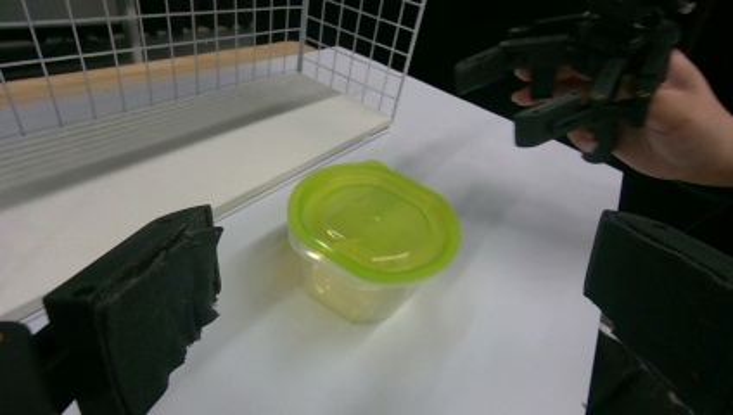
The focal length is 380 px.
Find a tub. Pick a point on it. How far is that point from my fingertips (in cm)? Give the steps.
Where the fingertips would meet: pixel (398, 232), depth ≈ 11.4 cm
Tub: pixel (372, 237), depth ≈ 22.5 cm
Ahead = object depth - fingertip depth = 22.5 - 11.4 = 11.1 cm
Right of the fingertips ≈ -0.6 cm
Down from the fingertips ≈ 1.0 cm
Distance = √(ahead² + right² + down²) = √(11.1² + (-0.6)² + 1.0²) = 11.2 cm
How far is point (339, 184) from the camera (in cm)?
25.2
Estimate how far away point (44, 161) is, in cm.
26.9
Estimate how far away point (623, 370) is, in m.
0.25
